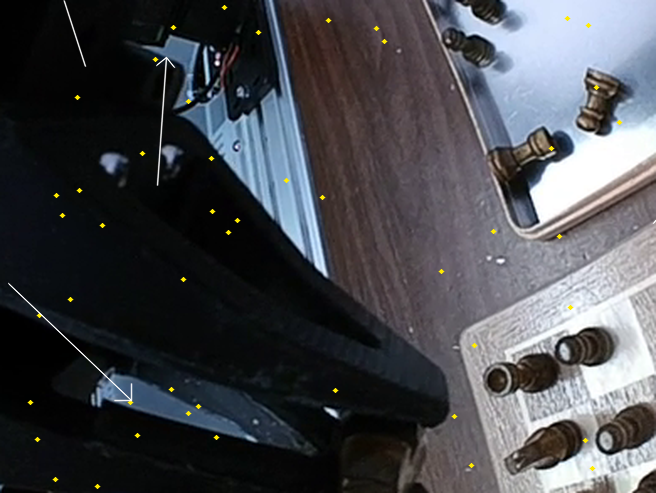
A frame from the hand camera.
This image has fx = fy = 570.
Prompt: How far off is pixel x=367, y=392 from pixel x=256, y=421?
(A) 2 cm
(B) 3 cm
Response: (B) 3 cm

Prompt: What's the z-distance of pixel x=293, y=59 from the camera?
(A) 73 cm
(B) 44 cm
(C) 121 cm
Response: (B) 44 cm

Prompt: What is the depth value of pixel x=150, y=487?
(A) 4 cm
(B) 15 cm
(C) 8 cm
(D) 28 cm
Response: (C) 8 cm

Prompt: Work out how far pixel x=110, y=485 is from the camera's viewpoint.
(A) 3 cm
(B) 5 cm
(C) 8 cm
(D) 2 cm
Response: (C) 8 cm

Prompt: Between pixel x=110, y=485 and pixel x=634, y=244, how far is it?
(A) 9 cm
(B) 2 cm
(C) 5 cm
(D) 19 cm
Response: (D) 19 cm

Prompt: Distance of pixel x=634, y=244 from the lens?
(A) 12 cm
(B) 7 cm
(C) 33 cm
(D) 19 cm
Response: (D) 19 cm

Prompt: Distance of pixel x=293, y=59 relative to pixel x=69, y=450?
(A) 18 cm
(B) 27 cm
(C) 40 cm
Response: (C) 40 cm

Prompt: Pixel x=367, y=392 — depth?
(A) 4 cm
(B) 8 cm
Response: (B) 8 cm

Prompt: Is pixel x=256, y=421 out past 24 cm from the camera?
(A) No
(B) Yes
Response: (A) No

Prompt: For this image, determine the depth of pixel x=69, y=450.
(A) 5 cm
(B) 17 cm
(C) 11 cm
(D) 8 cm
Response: (D) 8 cm

